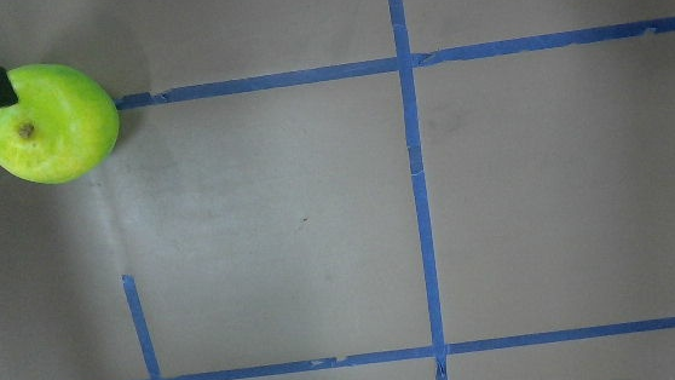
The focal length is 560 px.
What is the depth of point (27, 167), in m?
0.363
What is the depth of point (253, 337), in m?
0.474
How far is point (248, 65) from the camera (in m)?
0.411
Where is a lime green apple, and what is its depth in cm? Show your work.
Location: (61, 130)
Edge pixels: (59, 65), (59, 183)
Apparent span = 183 − 65 = 118 px
Actual span ≈ 7.8 cm
Distance = focal length × actual span ÷ apparent span = 560 × 7.8 ÷ 118 = 37.0 cm
